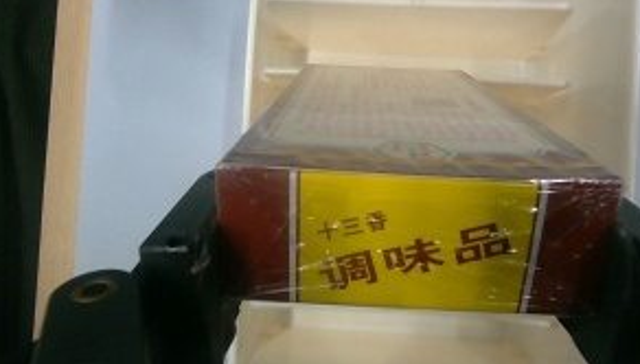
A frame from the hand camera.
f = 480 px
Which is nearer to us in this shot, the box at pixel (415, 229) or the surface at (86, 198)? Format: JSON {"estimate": "box at pixel (415, 229)"}
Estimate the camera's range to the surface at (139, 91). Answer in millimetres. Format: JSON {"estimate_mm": 269}
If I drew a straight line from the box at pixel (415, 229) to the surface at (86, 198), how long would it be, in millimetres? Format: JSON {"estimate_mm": 249}
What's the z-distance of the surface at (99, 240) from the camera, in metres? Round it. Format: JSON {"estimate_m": 0.27}
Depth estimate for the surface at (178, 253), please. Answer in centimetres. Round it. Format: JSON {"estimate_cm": 7}
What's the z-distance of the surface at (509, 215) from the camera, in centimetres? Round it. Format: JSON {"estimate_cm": 7}
